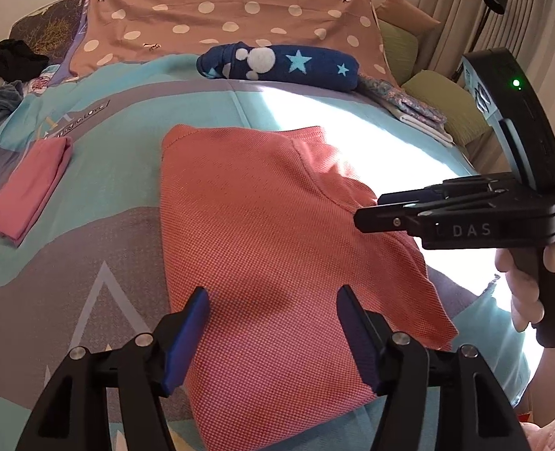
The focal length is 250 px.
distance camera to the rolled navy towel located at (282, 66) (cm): 45
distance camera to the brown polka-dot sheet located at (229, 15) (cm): 75
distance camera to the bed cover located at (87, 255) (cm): 16
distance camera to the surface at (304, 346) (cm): 12
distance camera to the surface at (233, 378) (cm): 10
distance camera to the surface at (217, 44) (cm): 65
